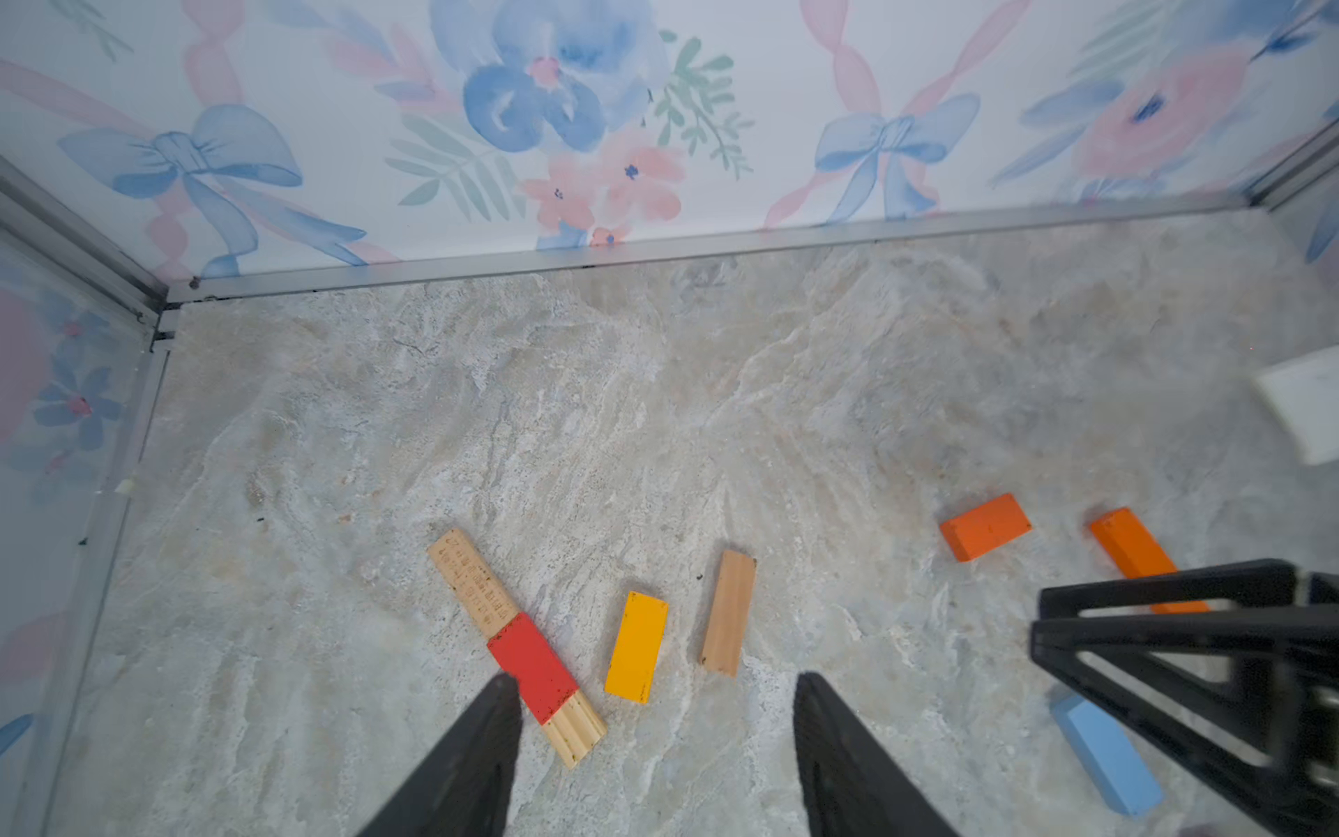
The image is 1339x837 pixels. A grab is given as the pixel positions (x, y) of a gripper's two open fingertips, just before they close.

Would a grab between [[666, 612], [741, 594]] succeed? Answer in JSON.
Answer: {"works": false, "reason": "finger_hits_object"}

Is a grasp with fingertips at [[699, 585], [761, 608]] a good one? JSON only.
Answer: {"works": true}

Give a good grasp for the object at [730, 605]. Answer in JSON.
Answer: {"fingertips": [[695, 601], [759, 621]]}

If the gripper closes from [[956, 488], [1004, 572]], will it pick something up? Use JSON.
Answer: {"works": true}

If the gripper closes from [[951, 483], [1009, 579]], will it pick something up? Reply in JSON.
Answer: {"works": true}

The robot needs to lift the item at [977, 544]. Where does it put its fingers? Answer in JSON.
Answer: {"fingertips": [[962, 496], [1000, 561]]}

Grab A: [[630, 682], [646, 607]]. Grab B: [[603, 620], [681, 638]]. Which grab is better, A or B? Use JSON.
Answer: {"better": "B", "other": "too_narrow"}

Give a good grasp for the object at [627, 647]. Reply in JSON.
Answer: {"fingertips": [[603, 634], [673, 655]]}

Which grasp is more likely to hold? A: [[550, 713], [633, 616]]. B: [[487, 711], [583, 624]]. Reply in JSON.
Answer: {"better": "B", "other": "finger_hits_object"}

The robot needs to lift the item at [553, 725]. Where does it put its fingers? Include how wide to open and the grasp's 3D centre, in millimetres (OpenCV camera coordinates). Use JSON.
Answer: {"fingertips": [[482, 666], [546, 607]], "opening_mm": 52, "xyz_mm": [-98, 133, 316]}

